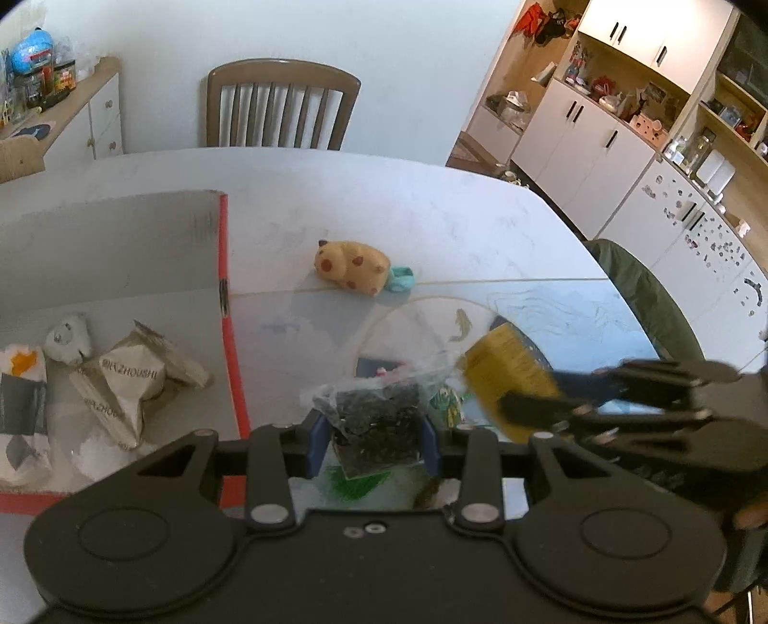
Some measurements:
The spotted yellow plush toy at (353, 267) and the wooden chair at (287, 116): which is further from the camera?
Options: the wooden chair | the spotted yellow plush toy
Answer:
the wooden chair
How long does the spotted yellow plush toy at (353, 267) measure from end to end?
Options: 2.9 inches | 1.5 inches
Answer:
2.9 inches
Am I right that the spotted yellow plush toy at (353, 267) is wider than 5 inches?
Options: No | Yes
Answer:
No
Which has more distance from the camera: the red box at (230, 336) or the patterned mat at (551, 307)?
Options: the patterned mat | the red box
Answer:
the patterned mat
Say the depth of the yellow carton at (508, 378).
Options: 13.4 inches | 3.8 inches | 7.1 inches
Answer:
7.1 inches
